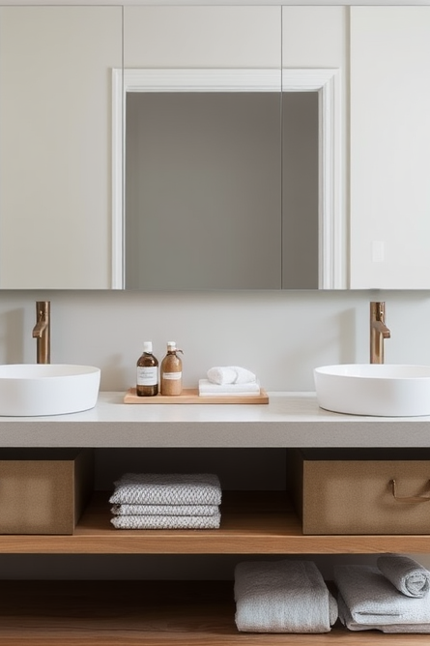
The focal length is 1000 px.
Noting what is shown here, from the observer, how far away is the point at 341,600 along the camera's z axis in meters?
2.36

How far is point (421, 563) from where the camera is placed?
2.72 meters

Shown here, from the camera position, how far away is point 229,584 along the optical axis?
265cm

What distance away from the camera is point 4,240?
2605mm

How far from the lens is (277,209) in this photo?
8.60ft

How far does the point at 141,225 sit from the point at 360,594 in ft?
3.48

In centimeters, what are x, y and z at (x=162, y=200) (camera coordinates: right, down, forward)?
(-14, -32, 261)

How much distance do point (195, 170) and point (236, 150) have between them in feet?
0.39

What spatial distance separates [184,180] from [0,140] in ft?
1.62

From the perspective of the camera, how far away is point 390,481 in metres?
2.24

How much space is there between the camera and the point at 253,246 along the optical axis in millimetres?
2626

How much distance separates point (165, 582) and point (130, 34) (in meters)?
1.45

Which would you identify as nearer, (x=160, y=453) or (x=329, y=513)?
(x=329, y=513)

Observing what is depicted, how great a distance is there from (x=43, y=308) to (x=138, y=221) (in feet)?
1.11

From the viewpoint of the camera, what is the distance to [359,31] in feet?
8.49

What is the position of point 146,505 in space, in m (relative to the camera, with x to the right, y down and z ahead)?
(-0.16, 0.41, 2.27)

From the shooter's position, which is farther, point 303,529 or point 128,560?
point 128,560

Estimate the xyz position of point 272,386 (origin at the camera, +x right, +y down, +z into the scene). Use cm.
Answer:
(16, 17, 270)

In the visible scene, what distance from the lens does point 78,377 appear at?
89.2 inches

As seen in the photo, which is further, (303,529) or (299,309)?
(299,309)

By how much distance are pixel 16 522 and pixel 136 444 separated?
32 centimetres
